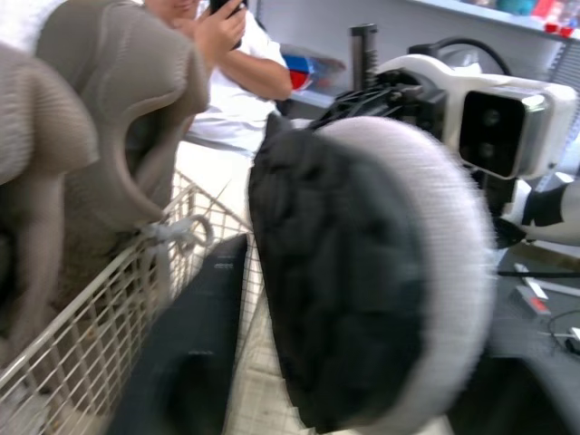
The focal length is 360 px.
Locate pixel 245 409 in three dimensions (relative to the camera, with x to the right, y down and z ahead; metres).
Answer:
(-0.037, 0.157, 0.291)

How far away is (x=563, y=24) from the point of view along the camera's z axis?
3.891ft

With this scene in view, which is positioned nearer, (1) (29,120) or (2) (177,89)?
(1) (29,120)

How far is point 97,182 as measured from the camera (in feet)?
0.524

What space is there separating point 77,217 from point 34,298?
0.054 m

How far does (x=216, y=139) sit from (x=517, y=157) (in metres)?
0.872

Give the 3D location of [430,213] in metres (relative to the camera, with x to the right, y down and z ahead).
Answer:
(0.024, -0.001, 0.061)

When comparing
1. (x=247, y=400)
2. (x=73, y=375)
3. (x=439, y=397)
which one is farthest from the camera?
(x=247, y=400)

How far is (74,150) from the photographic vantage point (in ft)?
0.317

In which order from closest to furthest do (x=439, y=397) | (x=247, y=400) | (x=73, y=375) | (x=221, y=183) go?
(x=439, y=397) → (x=73, y=375) → (x=247, y=400) → (x=221, y=183)

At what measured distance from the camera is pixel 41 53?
0.494 feet

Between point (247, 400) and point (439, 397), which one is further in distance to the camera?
point (247, 400)

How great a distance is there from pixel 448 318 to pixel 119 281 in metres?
0.178

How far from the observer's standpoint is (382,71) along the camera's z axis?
0.685 feet

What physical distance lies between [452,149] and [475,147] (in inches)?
0.59

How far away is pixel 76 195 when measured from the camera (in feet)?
0.530

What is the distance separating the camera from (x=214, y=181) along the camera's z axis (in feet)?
1.943

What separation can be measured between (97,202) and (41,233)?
0.135ft

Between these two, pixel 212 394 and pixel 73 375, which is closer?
pixel 212 394

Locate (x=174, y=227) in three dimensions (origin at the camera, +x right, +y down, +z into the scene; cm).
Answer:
(-7.0, 0.7, 21.5)

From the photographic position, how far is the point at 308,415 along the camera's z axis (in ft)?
0.248

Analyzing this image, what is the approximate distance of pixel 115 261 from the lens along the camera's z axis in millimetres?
179

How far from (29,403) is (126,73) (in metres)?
0.142
